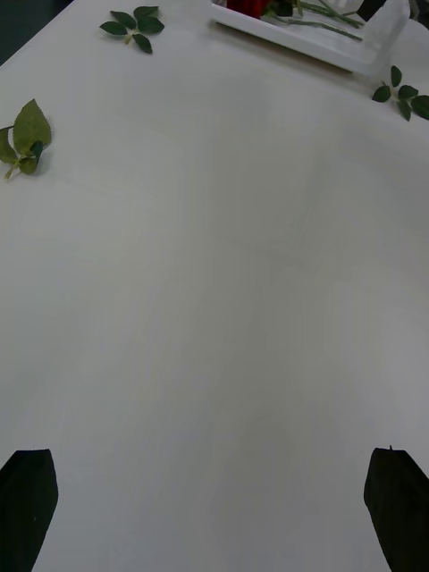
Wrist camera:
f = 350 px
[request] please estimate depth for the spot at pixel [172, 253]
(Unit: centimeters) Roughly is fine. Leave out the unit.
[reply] 41
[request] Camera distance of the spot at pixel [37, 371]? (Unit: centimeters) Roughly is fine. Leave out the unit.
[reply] 32
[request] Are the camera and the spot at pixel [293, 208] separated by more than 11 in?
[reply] yes
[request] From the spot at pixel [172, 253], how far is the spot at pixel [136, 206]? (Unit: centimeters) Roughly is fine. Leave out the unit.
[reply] 8
